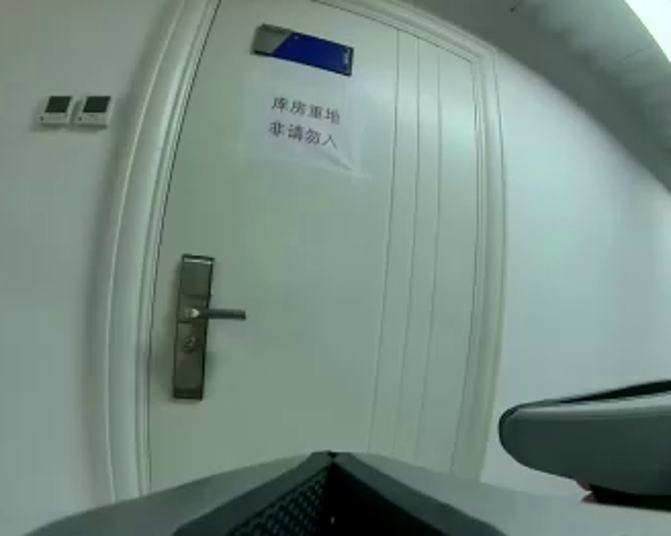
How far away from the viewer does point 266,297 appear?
0.708 m

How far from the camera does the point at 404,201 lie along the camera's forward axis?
84.8 cm

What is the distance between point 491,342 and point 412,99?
79.6 cm

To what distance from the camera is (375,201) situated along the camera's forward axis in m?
0.820

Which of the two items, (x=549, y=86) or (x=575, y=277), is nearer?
(x=575, y=277)

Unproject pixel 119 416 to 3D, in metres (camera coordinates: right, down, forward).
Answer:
(-0.489, 0.322, 0.556)

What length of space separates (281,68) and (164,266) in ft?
1.976

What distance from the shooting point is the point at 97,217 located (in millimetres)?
592

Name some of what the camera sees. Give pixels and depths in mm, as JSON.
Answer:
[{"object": "blue sign", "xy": [307, 52], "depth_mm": 801}, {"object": "paper notice", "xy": [307, 125], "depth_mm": 780}]

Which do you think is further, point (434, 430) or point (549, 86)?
point (549, 86)

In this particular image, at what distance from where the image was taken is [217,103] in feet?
2.337

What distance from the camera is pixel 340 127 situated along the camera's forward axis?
0.809 meters

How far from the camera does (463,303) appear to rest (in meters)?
0.881

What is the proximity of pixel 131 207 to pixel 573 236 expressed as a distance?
1.503 meters

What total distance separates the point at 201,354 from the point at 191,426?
0.583 feet

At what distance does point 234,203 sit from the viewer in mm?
705

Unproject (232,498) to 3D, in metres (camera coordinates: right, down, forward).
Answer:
(-0.025, 0.055, 0.060)

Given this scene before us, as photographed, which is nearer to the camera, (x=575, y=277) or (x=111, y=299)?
(x=111, y=299)
